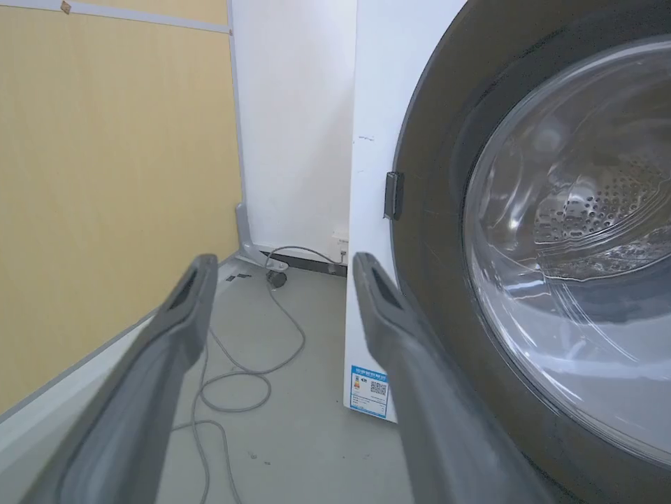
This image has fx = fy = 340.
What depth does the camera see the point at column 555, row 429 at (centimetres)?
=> 51.0 cm.
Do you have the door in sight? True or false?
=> True.
